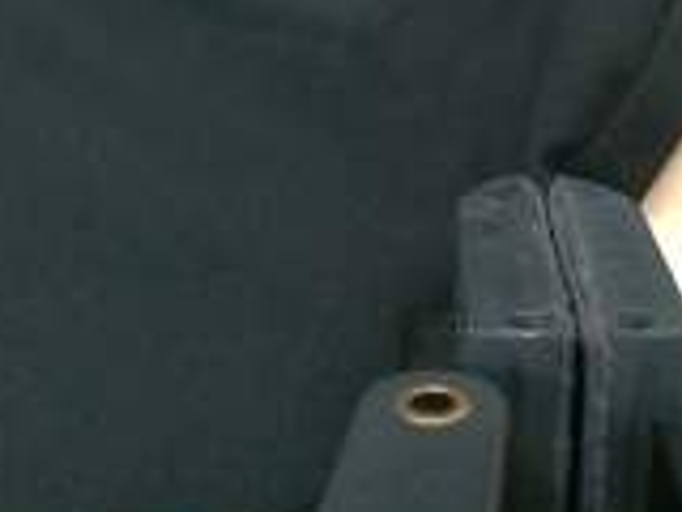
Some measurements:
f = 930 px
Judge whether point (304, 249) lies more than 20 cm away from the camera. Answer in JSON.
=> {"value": false}
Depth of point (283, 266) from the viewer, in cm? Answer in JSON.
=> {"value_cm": 11}
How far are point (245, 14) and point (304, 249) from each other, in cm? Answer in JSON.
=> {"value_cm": 4}
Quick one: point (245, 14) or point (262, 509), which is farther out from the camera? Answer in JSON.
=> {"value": "point (245, 14)"}
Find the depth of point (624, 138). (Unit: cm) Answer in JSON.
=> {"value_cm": 11}
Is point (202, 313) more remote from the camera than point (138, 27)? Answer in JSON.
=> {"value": false}
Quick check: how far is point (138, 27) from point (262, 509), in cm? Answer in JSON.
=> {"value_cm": 7}
